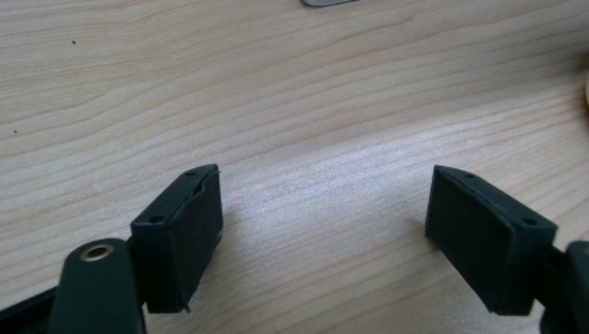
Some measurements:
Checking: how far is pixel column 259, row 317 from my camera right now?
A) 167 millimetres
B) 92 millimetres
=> B)
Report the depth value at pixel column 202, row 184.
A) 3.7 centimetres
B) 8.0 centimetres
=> B)
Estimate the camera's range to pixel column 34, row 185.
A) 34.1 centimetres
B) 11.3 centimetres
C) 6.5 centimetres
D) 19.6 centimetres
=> B)
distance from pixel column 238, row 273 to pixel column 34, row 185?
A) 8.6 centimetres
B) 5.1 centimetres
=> A)
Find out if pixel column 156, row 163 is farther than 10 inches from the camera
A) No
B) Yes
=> A)
